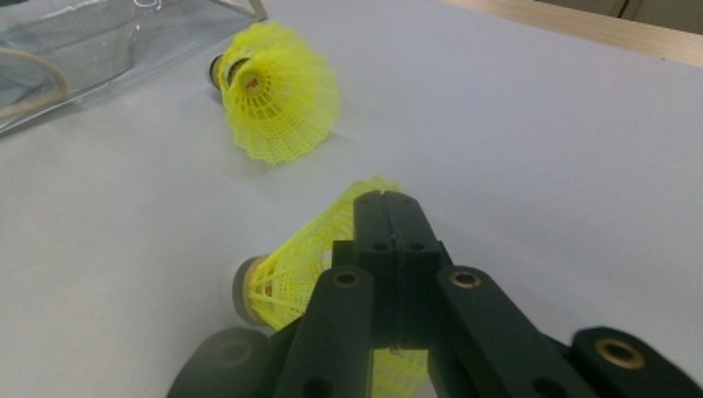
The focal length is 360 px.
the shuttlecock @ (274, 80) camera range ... 0.228 m.
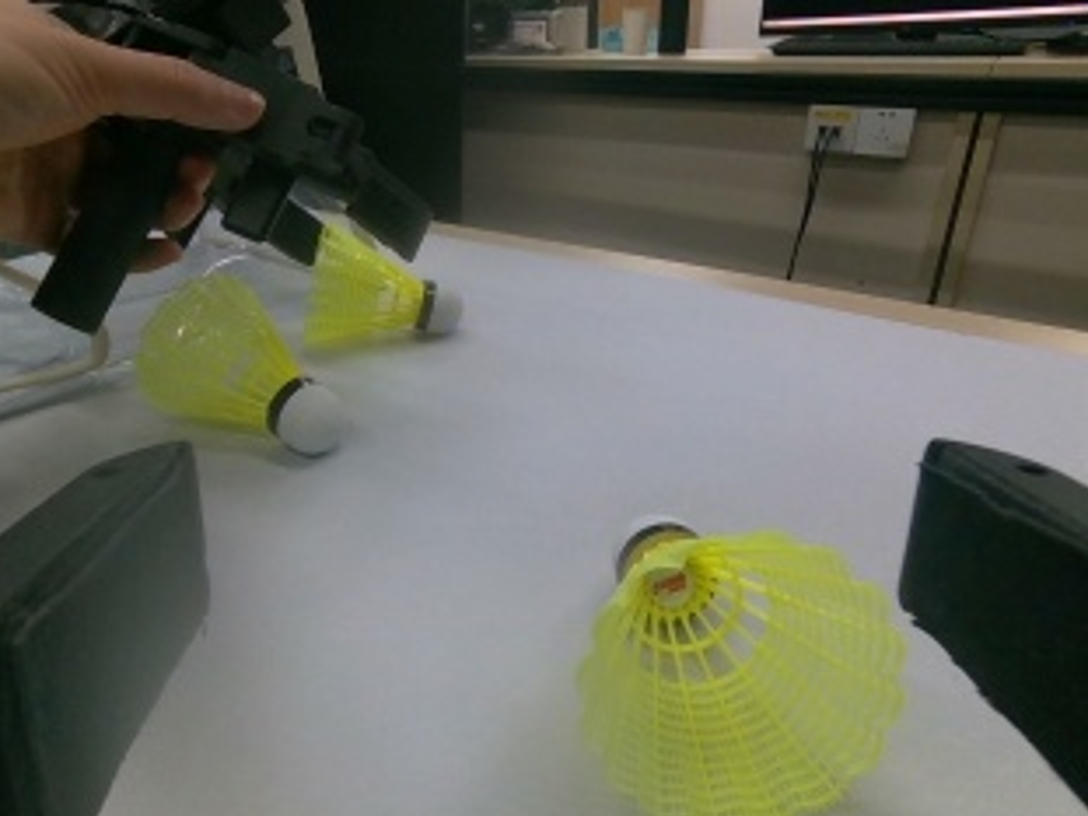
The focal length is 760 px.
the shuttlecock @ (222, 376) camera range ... 0.292 m.
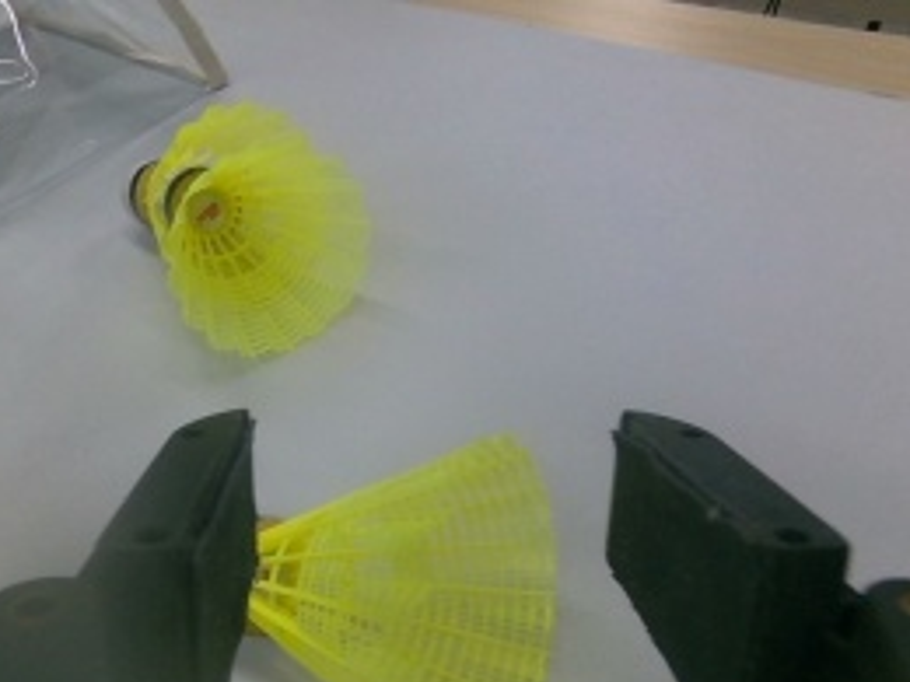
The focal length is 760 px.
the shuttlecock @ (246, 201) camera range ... 0.263 m.
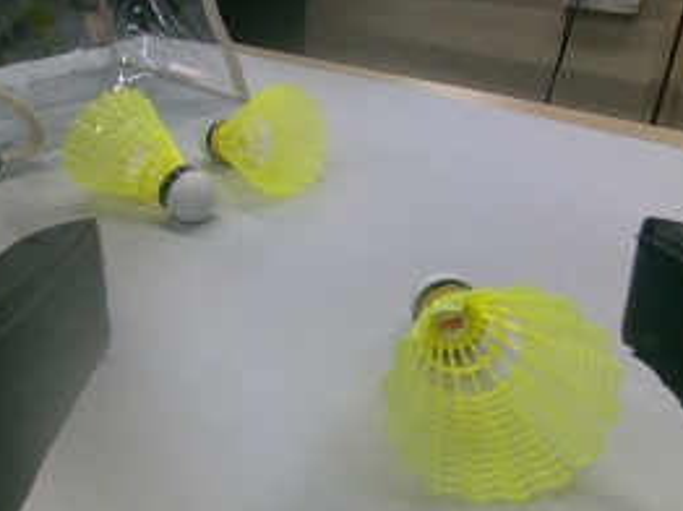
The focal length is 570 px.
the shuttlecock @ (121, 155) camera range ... 0.294 m.
